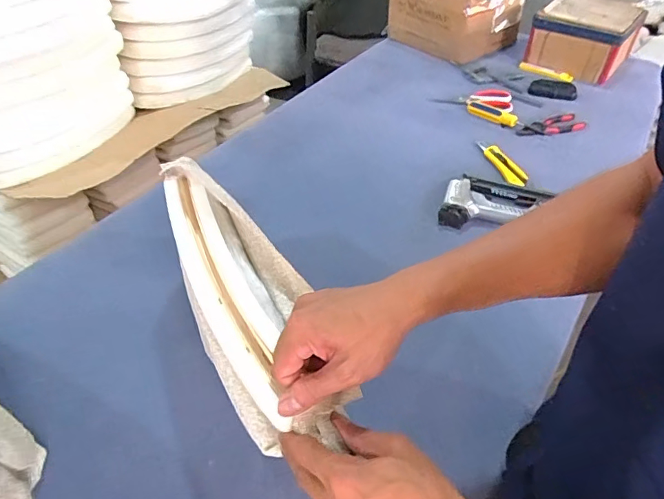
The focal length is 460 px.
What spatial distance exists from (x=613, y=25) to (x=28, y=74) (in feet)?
4.494

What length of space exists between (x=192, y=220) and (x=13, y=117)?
0.792 metres

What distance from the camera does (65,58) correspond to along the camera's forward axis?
1093 mm

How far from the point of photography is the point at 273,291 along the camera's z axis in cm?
45.6

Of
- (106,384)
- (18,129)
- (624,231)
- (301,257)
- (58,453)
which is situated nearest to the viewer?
(624,231)

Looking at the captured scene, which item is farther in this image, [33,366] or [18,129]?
[18,129]

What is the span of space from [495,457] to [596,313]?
30.0cm

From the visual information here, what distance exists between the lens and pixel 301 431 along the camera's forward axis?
0.357 metres

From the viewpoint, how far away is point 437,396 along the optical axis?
577 mm

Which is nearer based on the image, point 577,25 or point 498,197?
point 498,197

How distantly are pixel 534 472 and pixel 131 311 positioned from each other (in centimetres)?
56.9

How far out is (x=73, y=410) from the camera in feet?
1.896

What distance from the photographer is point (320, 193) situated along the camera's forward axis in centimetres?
88.6

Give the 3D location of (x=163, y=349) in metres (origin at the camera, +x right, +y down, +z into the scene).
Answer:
(-0.234, 0.138, 0.642)

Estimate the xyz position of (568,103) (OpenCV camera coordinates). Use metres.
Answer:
(0.556, -0.344, 1.088)

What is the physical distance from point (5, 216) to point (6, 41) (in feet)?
1.309

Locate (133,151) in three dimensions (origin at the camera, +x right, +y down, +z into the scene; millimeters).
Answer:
(-492, -241, 1145)

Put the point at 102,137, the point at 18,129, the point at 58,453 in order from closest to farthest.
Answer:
the point at 58,453, the point at 18,129, the point at 102,137

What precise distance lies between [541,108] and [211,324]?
0.957 metres

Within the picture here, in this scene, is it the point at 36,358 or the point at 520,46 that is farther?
the point at 520,46

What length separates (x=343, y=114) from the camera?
109.0 centimetres

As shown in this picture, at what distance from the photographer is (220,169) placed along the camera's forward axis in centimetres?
88.3

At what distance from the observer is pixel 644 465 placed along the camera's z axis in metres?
0.243
